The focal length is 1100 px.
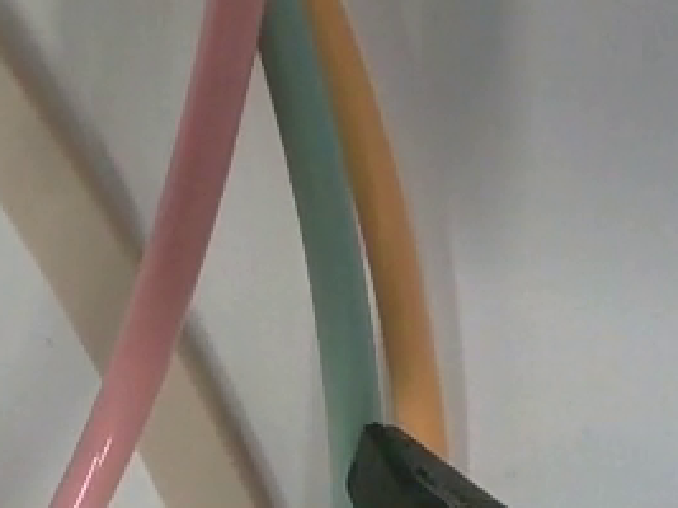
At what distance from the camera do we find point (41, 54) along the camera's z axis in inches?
7.21

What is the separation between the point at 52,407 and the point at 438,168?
7.8cm

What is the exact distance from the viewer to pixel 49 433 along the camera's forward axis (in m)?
0.190

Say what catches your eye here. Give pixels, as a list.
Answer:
- thin pink hanger [171, 295]

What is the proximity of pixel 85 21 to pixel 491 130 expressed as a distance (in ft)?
0.225

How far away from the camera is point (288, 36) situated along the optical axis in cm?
15.0

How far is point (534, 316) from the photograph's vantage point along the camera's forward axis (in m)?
0.175

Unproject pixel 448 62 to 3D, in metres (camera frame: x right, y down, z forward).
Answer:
(0.016, -0.029, 0.173)

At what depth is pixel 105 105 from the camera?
0.182m

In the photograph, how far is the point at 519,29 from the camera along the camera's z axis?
0.563 ft

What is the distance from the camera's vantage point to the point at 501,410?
0.177 m

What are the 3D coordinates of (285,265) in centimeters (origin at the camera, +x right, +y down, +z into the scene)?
(-0.9, 0.2, 18.0)

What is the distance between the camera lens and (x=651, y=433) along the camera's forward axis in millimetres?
174

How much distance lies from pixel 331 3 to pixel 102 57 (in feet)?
0.153

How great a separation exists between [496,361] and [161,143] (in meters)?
0.064
